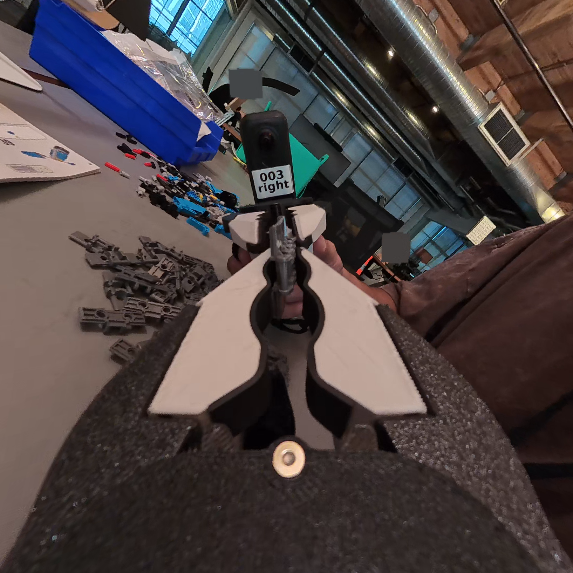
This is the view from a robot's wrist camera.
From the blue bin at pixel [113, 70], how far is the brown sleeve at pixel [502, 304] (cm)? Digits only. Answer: 67.3
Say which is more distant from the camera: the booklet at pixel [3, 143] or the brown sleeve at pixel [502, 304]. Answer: brown sleeve
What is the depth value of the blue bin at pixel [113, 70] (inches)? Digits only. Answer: 17.9
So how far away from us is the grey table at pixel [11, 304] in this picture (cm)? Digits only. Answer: 15.2
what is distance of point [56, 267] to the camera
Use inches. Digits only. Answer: 7.4
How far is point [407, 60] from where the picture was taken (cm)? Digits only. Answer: 318.5
